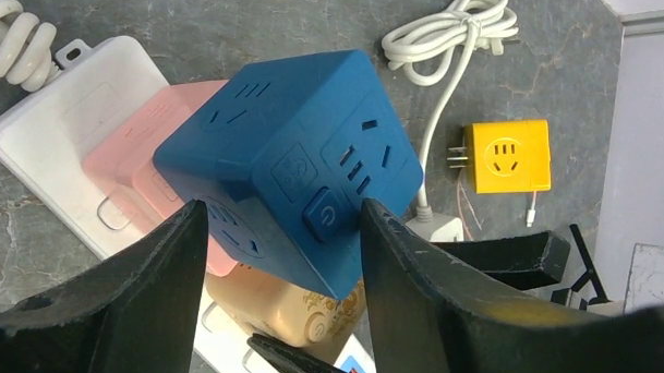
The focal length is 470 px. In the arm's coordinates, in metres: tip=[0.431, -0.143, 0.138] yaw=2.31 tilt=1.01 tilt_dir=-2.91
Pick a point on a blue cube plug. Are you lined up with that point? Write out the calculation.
Blue cube plug: at (290, 148)
Where the gripper would land if lowered vertically: (280, 212)
Offset right in the picture ≈ -0.009 m (as if seen from straight overhead; perspective puts the point's pixel right of the landing spot)
Offset up in the picture ≈ 0.021 m
Picture right, in the arm's axes = (cos(yaw), sin(yaw)) = (cos(2.31), sin(2.31)) = (-0.674, 0.739)
Picture up, in the arm's axes = (-sin(yaw), cos(yaw)) = (-0.739, -0.674)
Move = offset right × picture right + offset up × picture up = -0.009 × (-0.674, 0.739) + 0.021 × (-0.739, -0.674) = (-0.009, -0.021) m
New position = tip + move = (0.431, -0.143) + (-0.009, -0.021) = (0.422, -0.164) m
Distance to move = √((-0.009)² + (-0.021)²) = 0.023 m
Lined up (within 0.02 m)? 0.023 ≥ 0.02, so no
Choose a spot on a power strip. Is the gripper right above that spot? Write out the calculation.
Power strip: at (46, 134)
Where the gripper would land if lowered vertically: (280, 212)
Offset right in the picture ≈ -0.048 m
Offset up in the picture ≈ 0.025 m
Picture right, in the arm's axes = (cos(yaw), sin(yaw)) = (cos(2.31), sin(2.31)) = (-0.674, 0.739)
Picture up, in the arm's axes = (-sin(yaw), cos(yaw)) = (-0.739, -0.674)
Move = offset right × picture right + offset up × picture up = -0.048 × (-0.674, 0.739) + 0.025 × (-0.739, -0.674) = (0.014, -0.052) m
New position = tip + move = (0.431, -0.143) + (0.014, -0.052) = (0.445, -0.195) m
Distance to move = √(0.014² + (-0.052)²) = 0.054 m
Lined up (within 0.02 m)? 0.054 ≥ 0.02, so no
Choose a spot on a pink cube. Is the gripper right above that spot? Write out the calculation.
Pink cube: at (120, 168)
Where the gripper would land if lowered vertically: (280, 212)
Offset right in the picture ≈ -0.027 m
Offset up in the picture ≈ 0.011 m
Picture right, in the arm's axes = (cos(yaw), sin(yaw)) = (cos(2.31), sin(2.31)) = (-0.674, 0.739)
Picture up, in the arm's axes = (-sin(yaw), cos(yaw)) = (-0.739, -0.674)
Move = offset right × picture right + offset up × picture up = -0.027 × (-0.674, 0.739) + 0.011 × (-0.739, -0.674) = (0.010, -0.027) m
New position = tip + move = (0.431, -0.143) + (0.010, -0.027) = (0.441, -0.170) m
Distance to move = √(0.010² + (-0.027)²) = 0.029 m
Lined up (within 0.02 m)? 0.029 ≥ 0.02, so no
